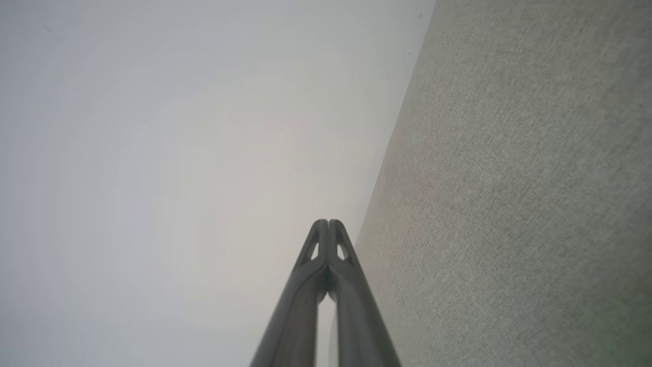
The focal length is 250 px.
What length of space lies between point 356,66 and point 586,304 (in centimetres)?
49.7

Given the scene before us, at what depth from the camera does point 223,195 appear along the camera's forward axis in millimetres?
570

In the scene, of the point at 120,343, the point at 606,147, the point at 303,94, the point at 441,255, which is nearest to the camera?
the point at 606,147

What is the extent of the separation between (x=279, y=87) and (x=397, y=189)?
1.074 feet

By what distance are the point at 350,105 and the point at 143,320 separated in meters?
0.82

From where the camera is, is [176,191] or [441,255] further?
[176,191]

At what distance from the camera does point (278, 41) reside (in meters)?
0.47

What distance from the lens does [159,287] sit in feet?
2.18

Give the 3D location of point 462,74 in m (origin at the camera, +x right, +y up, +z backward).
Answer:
(0.118, 0.094, -0.217)

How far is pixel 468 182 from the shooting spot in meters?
0.19

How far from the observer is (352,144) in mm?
568

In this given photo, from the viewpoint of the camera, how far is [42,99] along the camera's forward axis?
438mm

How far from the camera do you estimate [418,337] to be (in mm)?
231

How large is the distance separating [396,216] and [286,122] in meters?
0.32

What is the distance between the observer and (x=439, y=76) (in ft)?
0.85

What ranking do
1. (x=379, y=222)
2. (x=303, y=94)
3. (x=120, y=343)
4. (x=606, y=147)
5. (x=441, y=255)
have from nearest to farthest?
(x=606, y=147) → (x=441, y=255) → (x=379, y=222) → (x=303, y=94) → (x=120, y=343)

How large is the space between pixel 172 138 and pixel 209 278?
1.247 feet

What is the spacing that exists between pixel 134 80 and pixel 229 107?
17.2cm

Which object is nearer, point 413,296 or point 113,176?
point 413,296

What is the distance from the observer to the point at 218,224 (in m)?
0.60

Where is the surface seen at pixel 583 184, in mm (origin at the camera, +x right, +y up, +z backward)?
(120, 0, -115)

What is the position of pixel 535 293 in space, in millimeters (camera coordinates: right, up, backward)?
(111, -58, -131)

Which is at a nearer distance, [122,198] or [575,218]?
[575,218]
